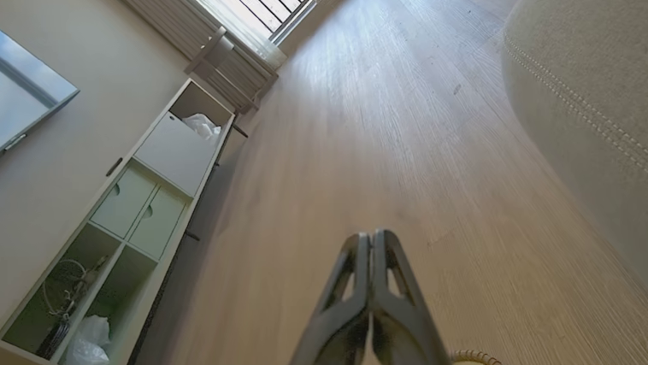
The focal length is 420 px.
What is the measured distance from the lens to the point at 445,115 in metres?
1.078

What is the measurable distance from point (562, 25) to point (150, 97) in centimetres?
278.2

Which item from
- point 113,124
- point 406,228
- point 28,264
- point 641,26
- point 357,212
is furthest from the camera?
point 113,124

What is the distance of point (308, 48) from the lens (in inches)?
122.91

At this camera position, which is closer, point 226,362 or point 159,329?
point 226,362

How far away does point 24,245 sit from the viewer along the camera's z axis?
1.670 m

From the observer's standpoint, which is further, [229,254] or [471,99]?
[229,254]

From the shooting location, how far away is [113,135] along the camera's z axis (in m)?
2.345

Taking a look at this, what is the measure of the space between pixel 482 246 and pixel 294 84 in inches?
84.67

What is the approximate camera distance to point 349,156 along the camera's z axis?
138.8 centimetres

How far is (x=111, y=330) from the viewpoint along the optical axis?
1514mm

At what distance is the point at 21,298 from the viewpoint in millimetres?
1261

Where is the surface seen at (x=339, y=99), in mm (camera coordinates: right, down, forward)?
(71, -362, 1830)

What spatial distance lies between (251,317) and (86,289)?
2.127ft

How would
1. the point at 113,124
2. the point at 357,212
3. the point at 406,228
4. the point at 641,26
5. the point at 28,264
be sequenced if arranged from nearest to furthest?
1. the point at 641,26
2. the point at 406,228
3. the point at 357,212
4. the point at 28,264
5. the point at 113,124

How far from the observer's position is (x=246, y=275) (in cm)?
142.3

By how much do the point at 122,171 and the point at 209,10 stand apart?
73.41 inches

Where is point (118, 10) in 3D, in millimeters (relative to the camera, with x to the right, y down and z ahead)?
(-1458, -1228, 3114)

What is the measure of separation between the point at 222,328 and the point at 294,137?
0.949 m

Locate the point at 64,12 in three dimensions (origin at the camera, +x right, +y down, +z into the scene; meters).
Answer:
(-1.591, -1.050, 2.709)

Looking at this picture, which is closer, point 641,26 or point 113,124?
point 641,26

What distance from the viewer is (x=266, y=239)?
1.482 m

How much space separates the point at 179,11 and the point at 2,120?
1.723m
